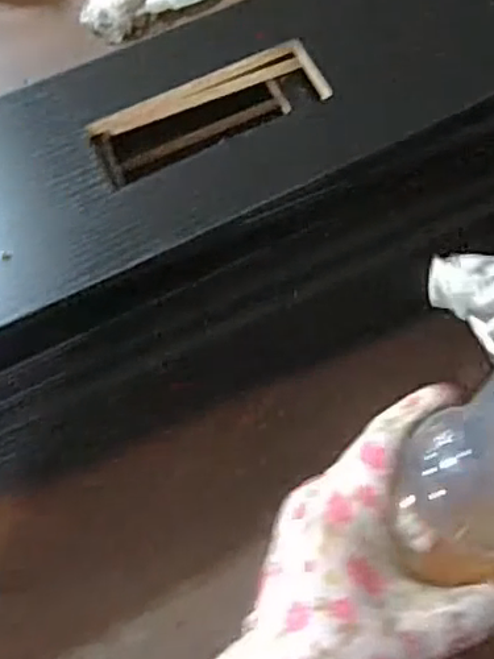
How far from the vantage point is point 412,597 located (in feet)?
1.128

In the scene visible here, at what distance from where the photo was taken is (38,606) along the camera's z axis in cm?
51.1

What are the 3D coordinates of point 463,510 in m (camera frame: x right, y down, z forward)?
(0.094, 0.074, 0.345)

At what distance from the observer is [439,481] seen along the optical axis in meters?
0.347

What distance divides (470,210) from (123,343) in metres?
0.235

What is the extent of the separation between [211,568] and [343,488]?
0.607 ft

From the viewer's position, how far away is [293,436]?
0.525 metres

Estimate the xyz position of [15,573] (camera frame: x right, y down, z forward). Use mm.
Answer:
(-140, 141, 519)

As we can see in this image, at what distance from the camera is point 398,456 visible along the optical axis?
0.352m

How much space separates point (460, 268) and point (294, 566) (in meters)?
0.155

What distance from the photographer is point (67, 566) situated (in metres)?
0.511

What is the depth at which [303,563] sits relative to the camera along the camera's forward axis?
0.358 metres

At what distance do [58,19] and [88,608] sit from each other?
46.5 cm

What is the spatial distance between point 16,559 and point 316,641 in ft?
0.801

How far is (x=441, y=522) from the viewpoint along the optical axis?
0.344 m

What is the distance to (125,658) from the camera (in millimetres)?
501

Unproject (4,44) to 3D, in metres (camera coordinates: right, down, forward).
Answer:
(-0.218, -0.255, 0.649)
